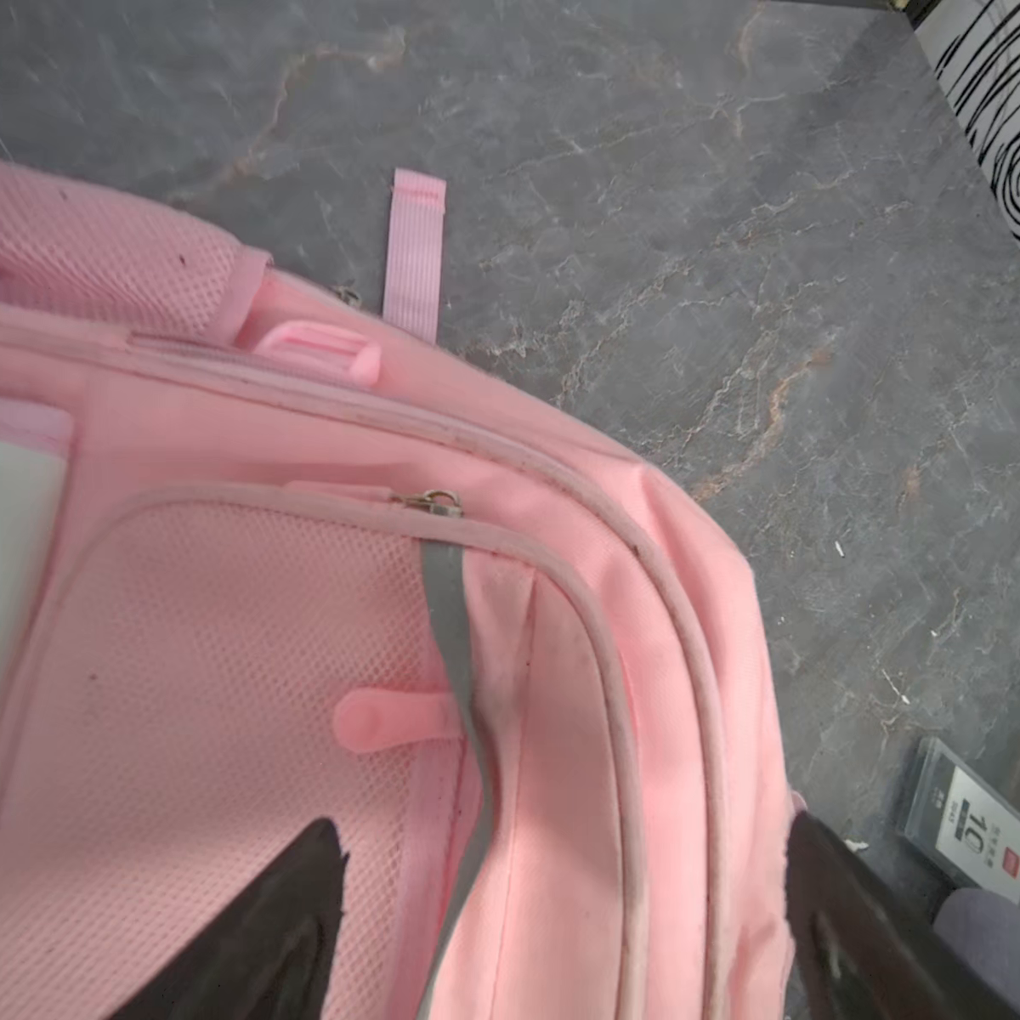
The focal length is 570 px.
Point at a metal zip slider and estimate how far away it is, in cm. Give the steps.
Pixel: (429, 501)
Edges: (392, 496), (461, 505)
Apparent span = sqrt((461 - 392)**2 + (505 - 496)**2) = 70 px
Real span ~ 2.1 cm
Distance = focal length * real span / apparent span = 570 * 2.1 / 70 = 17.1 cm
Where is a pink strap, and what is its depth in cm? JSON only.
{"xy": [417, 193], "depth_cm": 29.4}
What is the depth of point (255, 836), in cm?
14.3
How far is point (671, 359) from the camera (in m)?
0.331
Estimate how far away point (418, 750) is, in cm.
15.5
